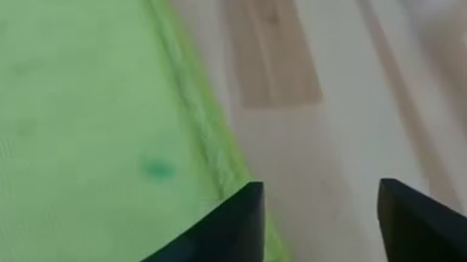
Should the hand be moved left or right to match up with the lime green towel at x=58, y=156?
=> Left.
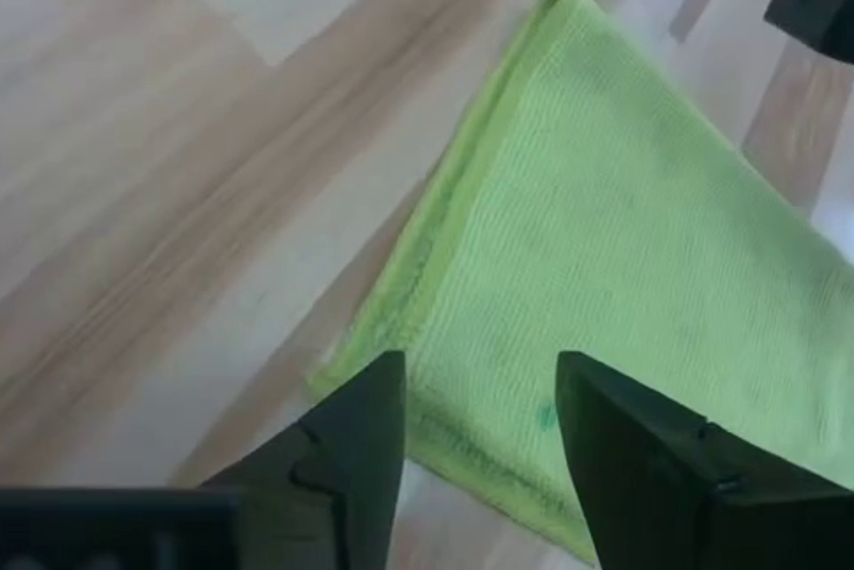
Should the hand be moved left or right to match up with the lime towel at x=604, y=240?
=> Right.
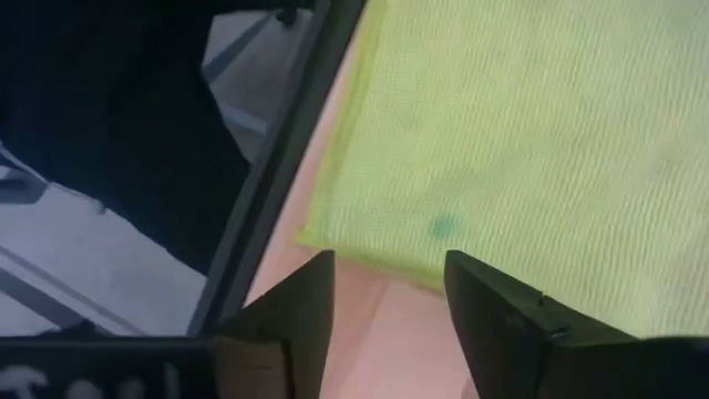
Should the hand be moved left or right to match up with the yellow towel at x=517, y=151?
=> Right.
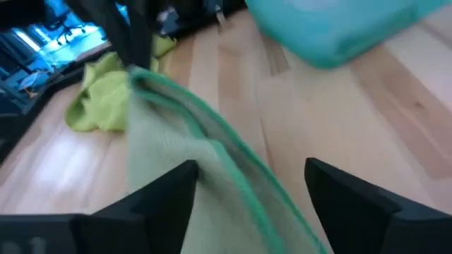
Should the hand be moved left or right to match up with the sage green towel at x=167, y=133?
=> Left.
